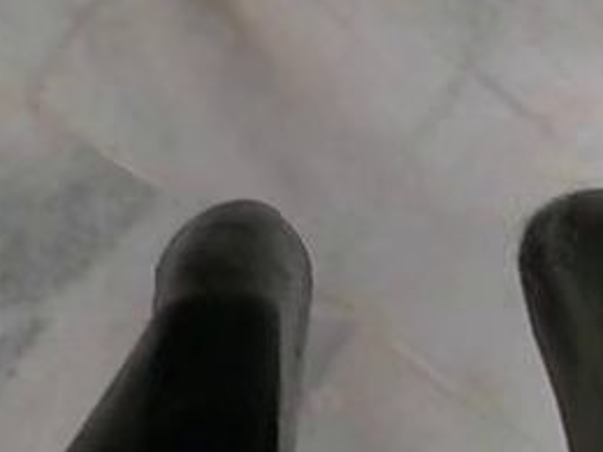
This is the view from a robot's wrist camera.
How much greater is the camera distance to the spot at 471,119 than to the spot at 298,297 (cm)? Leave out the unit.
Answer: 56.5
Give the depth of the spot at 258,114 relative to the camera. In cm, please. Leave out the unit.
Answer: 68.8
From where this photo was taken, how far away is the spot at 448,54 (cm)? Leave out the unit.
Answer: 66.7
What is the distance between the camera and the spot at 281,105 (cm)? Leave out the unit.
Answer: 68.5
